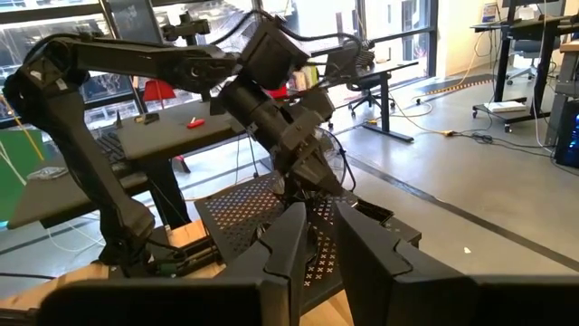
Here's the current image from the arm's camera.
Q: please estimate depth for pixel <366, 23>
Use centimeters. Round it. Return JSON.
A: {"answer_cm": 429}
Q: Where along the depth axis is pixel <288, 244>, counting from the camera (centimeters)? Round it. Return JSON.
A: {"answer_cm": 7}
Q: Now find how far pixel <46, 165> is from pixel <211, 169>. Use centimeters. Round it. Return JSON.
A: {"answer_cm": 195}
Q: Say the depth of pixel <211, 169>. Use centimeters. Round it. Return JSON.
A: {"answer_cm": 307}
Q: From the camera, how far is pixel <46, 165> (centimeters)? Round it. Return JSON.
A: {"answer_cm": 112}
Q: Please verify whether the lens is less than 50 cm from pixel <320, 283>. Return JSON.
A: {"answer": true}
Q: Pixel <213, 186> is how far from the camera (centimeters)? Round it. Return JSON.
A: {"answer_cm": 271}
